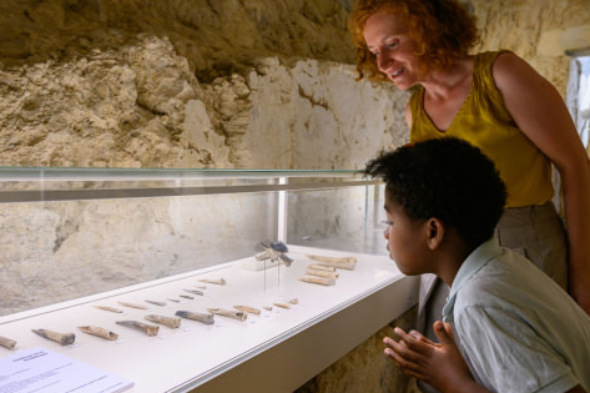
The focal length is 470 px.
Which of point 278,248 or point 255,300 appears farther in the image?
point 278,248

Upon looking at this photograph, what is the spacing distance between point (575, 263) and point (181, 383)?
1286 mm

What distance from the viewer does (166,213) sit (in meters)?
1.54

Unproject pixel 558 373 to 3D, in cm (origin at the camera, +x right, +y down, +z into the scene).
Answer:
(51, 34, 92)

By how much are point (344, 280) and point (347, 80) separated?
7.83 ft

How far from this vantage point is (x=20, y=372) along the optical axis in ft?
3.46

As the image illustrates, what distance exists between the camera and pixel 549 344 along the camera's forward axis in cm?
97

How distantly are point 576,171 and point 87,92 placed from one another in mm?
2009

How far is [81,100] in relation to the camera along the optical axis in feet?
7.09

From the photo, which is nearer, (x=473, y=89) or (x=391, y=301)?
(x=473, y=89)

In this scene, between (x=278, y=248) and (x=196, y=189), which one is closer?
(x=196, y=189)

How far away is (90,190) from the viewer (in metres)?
1.18

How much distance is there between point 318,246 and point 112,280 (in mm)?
1154

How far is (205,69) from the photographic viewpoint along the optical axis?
284cm

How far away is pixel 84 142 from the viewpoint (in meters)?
2.17

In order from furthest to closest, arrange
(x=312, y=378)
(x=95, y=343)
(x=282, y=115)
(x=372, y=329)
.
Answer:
(x=282, y=115) > (x=372, y=329) > (x=312, y=378) > (x=95, y=343)

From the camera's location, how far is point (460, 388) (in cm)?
120

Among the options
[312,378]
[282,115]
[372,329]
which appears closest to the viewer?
[312,378]

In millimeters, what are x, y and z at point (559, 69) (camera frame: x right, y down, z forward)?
(4120, -1984, 7468)

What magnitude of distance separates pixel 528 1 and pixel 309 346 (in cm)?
780

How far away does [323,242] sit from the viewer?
97.2 inches

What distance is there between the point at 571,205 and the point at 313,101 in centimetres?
234

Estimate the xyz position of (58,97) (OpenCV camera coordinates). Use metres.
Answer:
(-1.05, -0.44, 2.08)
